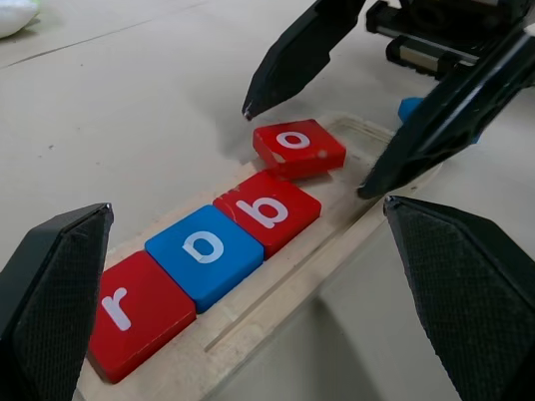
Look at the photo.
Prompt: If the wrist camera were rolled a full turn about its viewing axis before the shot, which side of the red tile at column 296, row 149 would the blue block at column 206, row 251 appear on, left or right?
Response: left

Prompt: If the photo were rotated 180 degrees, which side of the red tile at column 296, row 149 would the blue block at column 206, row 251 be on, right or left?
Response: right

